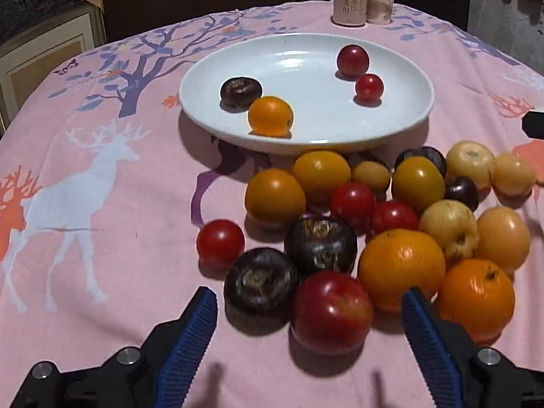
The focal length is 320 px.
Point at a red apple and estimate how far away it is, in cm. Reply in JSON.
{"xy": [331, 312], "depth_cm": 13.5}
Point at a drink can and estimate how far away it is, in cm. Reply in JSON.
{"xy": [347, 3], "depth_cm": 50.5}
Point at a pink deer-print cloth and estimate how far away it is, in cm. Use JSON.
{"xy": [51, 207], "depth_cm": 21.7}
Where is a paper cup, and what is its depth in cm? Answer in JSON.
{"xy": [380, 2], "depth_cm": 52.4}
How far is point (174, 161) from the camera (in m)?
0.26
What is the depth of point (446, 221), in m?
0.17
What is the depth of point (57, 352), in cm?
13.9
